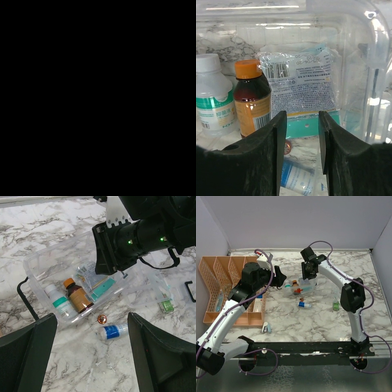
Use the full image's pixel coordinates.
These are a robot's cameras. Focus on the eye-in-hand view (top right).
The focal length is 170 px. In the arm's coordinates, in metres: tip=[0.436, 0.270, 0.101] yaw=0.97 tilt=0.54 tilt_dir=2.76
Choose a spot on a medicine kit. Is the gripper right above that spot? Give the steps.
Medicine kit: pixel (358, 53)
Where the gripper would land: (307, 99)
Gap right in the picture ≈ 0.056 m
Gap up in the picture ≈ 0.044 m
Picture right, in the arm's axes = (cos(yaw), sin(yaw)) = (cos(0.97), sin(0.97)) = (0.565, 0.825)
Picture up, in the arm's axes = (-sin(yaw), cos(yaw)) = (-0.825, 0.565)
Move = gap right · picture right + gap up · picture up = 0.056 · (0.565, 0.825) + 0.044 · (-0.825, 0.565) = (-0.005, 0.071) m
Goal = tip + move = (0.436, 0.270) + (-0.005, 0.071) = (0.431, 0.341) m
Length of the move = √((-0.005)² + 0.071²) = 0.071 m
Lined up (within 0.02 m)? 0.071 ≥ 0.02, so no
